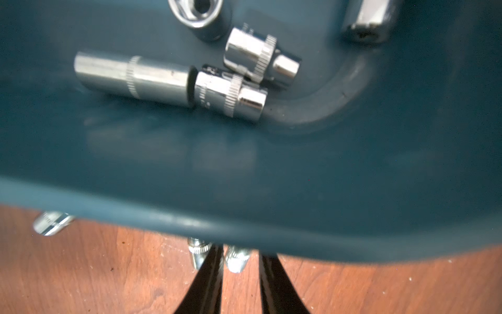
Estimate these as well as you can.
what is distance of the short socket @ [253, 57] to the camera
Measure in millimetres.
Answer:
About 69 millimetres from the camera.
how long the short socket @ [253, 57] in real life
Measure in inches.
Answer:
around 1.2 inches
